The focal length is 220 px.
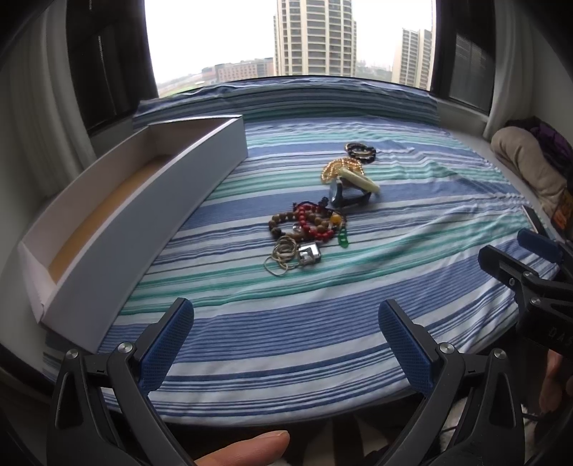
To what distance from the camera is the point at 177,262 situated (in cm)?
27.9

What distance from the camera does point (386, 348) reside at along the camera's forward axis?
19.2 cm

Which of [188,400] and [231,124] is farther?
[231,124]

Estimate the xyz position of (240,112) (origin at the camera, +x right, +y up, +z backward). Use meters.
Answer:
(-0.144, 0.409, -0.632)

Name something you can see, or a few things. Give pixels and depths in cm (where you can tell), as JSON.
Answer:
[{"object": "amber bead", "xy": [336, 218], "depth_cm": 31.0}, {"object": "long white box", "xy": [143, 222], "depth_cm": 25.1}, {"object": "green pendant", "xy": [344, 239], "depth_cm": 29.4}, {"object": "striped cloth", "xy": [322, 323], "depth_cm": 21.9}, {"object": "gold chain", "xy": [333, 169]}]

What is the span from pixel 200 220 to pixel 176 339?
272 mm

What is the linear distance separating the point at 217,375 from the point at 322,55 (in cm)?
102.6

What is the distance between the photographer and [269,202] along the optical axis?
0.36 m

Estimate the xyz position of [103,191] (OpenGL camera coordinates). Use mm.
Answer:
(-449, 111, -405)

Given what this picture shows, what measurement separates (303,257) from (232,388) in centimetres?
17.4

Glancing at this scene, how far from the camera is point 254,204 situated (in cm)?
35.9

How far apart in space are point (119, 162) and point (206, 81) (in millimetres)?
503

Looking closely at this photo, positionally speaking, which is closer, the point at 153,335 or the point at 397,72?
the point at 153,335

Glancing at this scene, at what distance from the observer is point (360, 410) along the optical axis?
0.520 feet

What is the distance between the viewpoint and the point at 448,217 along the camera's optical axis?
0.31m

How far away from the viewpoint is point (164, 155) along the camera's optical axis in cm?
52.7

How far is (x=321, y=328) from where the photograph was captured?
0.21 meters
